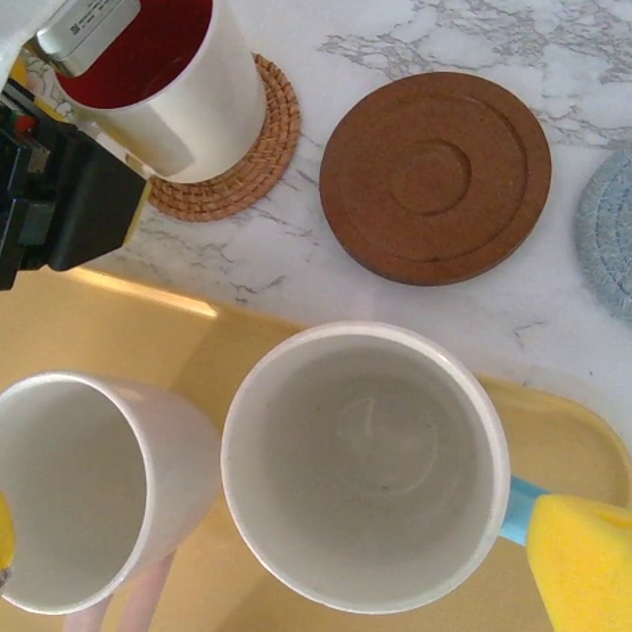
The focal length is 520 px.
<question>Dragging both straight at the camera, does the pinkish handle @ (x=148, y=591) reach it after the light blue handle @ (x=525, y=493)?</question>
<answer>yes</answer>
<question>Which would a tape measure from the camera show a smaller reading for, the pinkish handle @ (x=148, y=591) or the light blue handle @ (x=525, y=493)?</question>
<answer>the light blue handle</answer>
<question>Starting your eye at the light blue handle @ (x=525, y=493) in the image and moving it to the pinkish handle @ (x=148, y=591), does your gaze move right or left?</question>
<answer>left</answer>
